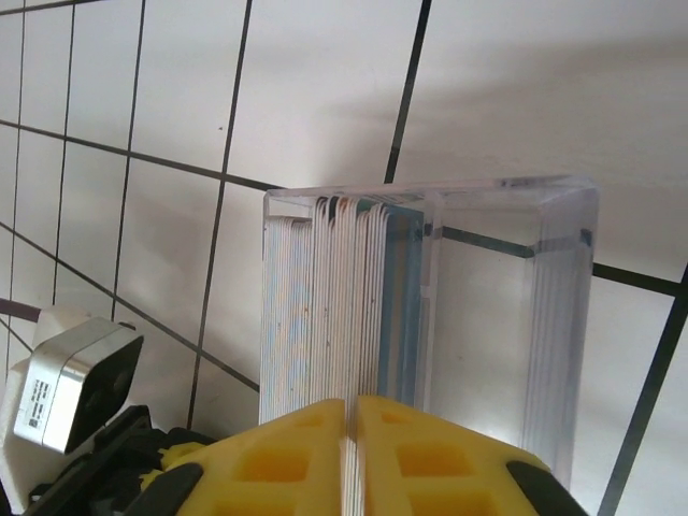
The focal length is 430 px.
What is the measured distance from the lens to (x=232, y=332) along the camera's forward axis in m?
0.226

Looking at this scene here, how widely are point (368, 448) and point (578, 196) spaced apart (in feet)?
0.344

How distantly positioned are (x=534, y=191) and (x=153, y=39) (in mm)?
243

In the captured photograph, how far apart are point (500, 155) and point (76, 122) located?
1.055 feet

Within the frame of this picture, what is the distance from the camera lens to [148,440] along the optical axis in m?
0.208

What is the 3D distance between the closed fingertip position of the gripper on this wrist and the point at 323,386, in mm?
14

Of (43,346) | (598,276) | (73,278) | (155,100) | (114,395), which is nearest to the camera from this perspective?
(598,276)

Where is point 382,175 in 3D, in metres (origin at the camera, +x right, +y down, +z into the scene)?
(0.015, -0.034, 0.169)

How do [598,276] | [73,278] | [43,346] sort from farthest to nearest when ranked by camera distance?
[73,278] > [43,346] > [598,276]

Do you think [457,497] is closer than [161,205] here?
Yes

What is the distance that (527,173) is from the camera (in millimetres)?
137

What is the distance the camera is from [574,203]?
0.426ft

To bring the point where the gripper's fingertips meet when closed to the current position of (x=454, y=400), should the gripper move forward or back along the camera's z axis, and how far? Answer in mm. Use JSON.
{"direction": "forward", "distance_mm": 62}

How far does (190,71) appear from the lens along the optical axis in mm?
237

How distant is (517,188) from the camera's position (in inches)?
5.47

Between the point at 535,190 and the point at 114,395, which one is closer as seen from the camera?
the point at 535,190

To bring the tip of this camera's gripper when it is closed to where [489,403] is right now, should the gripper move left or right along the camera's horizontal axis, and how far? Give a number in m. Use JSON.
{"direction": "right", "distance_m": 0.049}

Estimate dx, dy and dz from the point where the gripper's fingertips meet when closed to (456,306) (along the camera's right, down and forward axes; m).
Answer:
(0.039, -0.018, 0.060)

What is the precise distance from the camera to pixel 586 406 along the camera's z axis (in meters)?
0.130

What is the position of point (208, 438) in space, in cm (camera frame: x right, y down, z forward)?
(-7.1, 9.2, 22.2)

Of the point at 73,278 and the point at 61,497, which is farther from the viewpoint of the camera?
the point at 73,278

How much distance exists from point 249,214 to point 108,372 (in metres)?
0.094

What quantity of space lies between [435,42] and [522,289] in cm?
9.4

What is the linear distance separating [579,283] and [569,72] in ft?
0.212

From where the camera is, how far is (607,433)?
127 millimetres

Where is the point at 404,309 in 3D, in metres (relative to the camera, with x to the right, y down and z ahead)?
(0.015, 0.011, 0.104)

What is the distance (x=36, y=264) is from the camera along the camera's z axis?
380mm
